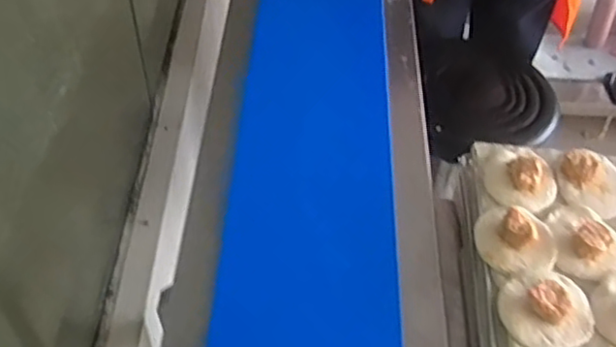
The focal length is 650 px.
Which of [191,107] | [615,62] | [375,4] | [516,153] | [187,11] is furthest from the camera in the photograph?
[615,62]

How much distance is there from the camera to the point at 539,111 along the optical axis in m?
1.21

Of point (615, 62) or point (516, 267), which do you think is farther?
point (615, 62)

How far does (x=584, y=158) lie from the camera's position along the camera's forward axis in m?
0.80

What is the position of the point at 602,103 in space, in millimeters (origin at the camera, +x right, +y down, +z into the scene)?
(918, -218, 1979)

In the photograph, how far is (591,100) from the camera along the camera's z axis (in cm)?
201.5

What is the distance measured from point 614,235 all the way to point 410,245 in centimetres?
24.0

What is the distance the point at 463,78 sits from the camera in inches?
49.42

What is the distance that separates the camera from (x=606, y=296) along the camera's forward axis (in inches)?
27.02

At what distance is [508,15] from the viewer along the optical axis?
1285mm

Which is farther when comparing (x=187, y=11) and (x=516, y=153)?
(x=187, y=11)

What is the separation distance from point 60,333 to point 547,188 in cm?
86.3

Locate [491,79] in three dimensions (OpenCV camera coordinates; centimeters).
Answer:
(35.4, -17.9, 123.3)

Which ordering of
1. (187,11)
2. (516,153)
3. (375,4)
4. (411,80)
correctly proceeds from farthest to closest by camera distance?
(187,11), (375,4), (411,80), (516,153)

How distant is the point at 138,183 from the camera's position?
4.494ft

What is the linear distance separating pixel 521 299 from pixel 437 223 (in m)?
0.16

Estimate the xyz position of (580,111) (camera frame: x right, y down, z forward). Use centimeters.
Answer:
(87.5, -19.7, 204.2)

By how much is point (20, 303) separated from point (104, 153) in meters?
0.34

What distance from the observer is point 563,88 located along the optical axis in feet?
6.78

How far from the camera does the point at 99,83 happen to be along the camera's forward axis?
1.40 m

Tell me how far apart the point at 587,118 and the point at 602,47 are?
0.28 m

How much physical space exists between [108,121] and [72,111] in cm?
8.4

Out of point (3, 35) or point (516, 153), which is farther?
point (516, 153)
